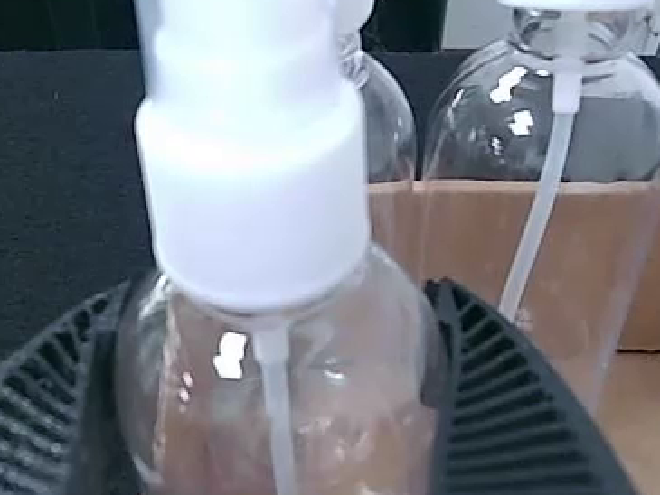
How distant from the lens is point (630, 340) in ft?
0.68

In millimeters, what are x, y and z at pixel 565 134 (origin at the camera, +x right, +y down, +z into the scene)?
(39, -19, 141)

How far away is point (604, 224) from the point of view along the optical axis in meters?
0.15

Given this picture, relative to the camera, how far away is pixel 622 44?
5.49 inches

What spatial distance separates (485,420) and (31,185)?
18.3 cm

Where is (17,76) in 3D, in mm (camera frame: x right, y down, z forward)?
(-114, -62, 286)

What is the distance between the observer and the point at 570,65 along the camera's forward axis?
13.9cm

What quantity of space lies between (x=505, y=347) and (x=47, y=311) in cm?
13.5

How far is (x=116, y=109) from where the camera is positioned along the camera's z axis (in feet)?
0.89

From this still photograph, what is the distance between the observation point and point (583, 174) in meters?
0.14

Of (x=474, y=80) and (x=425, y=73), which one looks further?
(x=425, y=73)

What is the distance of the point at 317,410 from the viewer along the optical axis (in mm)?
101

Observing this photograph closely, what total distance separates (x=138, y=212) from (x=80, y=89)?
0.07m

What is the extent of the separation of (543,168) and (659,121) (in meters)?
0.02

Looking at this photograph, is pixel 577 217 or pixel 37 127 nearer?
pixel 577 217

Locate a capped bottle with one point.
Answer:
(246, 196)

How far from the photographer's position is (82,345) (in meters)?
0.10
